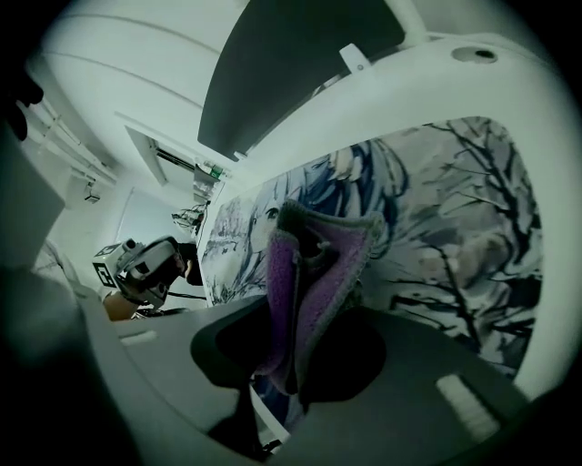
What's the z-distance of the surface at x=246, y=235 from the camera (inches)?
Roughly 9.7 inches from the viewpoint.
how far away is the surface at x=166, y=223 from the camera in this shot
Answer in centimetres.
Roughly 227.5 centimetres.
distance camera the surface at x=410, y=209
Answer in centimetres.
7.1 centimetres, roughly.
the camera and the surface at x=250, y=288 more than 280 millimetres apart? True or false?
false
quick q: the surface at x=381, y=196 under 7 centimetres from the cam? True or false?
false
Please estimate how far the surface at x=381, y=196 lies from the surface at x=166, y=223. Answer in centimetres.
That's roughly 340.8 centimetres.
